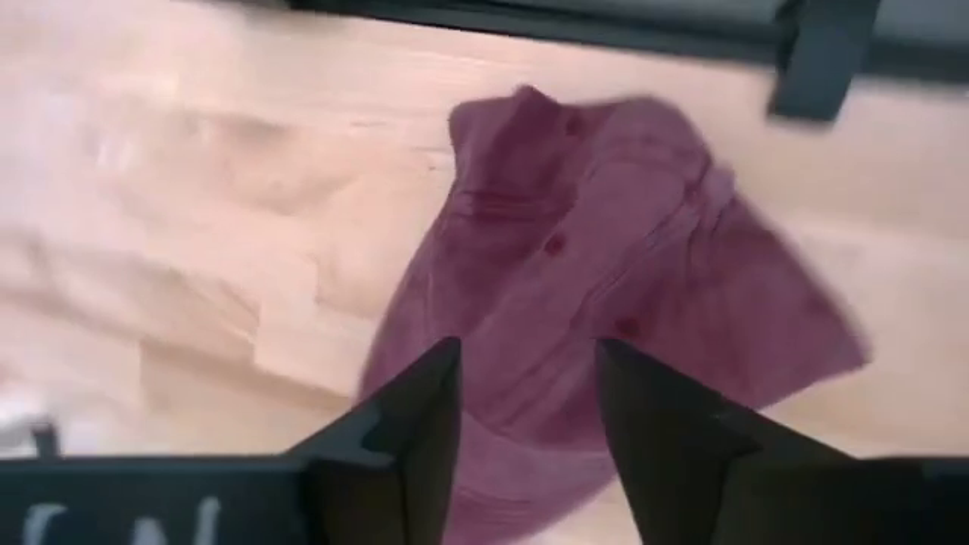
**Question:** How much farther forward along the gripper's pointing direction is the maroon hat than the fingertips?
[1] 0.034 meters
[2] 0.090 meters
[3] 0.055 meters
**Answer:** 2

**Question:** Which side would I find the maroon hat on relative to my fingers, left or right?
[1] left
[2] right
**Answer:** 2

**Question:** Up or down from the gripper's aim in the wrist cam: how far to the maroon hat (metres)?
**Answer:** up by 0.003 meters

